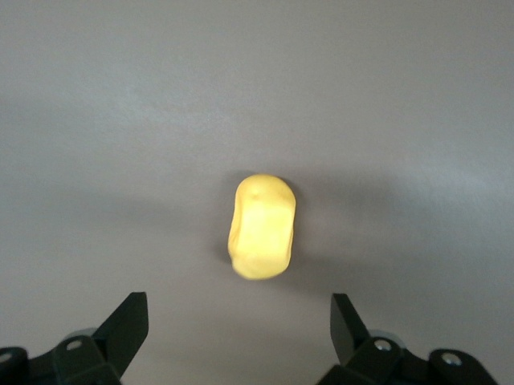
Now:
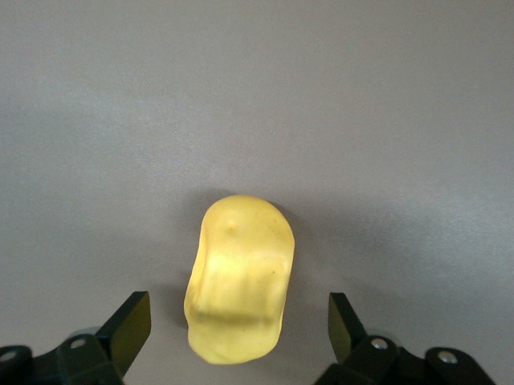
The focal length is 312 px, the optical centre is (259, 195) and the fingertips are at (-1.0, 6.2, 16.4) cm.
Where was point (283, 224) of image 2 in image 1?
[287, 191]
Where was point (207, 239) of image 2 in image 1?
[240, 203]
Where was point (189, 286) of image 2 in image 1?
[231, 233]
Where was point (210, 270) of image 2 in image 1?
[243, 222]
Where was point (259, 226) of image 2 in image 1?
[272, 193]
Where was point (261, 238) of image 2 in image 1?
[274, 201]
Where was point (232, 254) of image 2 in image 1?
[256, 212]
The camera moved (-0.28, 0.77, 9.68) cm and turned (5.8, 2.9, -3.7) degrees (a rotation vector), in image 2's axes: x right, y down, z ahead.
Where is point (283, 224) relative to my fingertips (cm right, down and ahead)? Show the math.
Match in image 1: (287, 191)
Lens distortion: small
Without the rotation = (287, 191) rotated by (-5.8, -2.9, 3.7) degrees = (270, 224)
Shift in x = 270 − 283 = -13 px
Pixels from centre = 270 − 259 = 11 px
Depth = (focal length × move right − pixels from centre × move ahead) ÷ shift = (312 × (-0.28) − 11 × 9.68) ÷ (-13) = (-87.36 − 106.48) ÷ (-13) = -193.84 ÷ (-13) = 14.9 cm
Right of the camera = (x − centre x) × depth ÷ focal length = (283 − 259) × 14.9 ÷ 312 = 1.1 cm
Down from the camera = (y − centre y) × depth ÷ focal length = (224 − 195) × 14.9 ÷ 312 = 1.4 cm
Offset = (right, down, depth) − fingertips = (1.1, 1.4, 14.9) − (-1.0, 6.2, 16.4) = (2.1, -4.8, -1.5) cm
Between the fingers? no
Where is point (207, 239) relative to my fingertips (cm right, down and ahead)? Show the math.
Match in image 1: (240, 203)
Lens distortion: small, but the parallax is too slight for a reliable depth
Depth by eye ≈ 15.1 cm
Right of the camera = (x − centre x) × depth ÷ focal length = (207 − 259) × 15.1 ÷ 312 = -2.5 cm
Down from the camera = (y − centre y) × depth ÷ focal length = (239 − 195) × 15.1 ÷ 312 = 2.1 cm
Offset = (right, down, depth) − fingertips = (-2.5, 2.1, 15.1) − (-1.0, 6.2, 16.4) = (-1.5, -4.1, -1.3) cm
Between the fingers? no
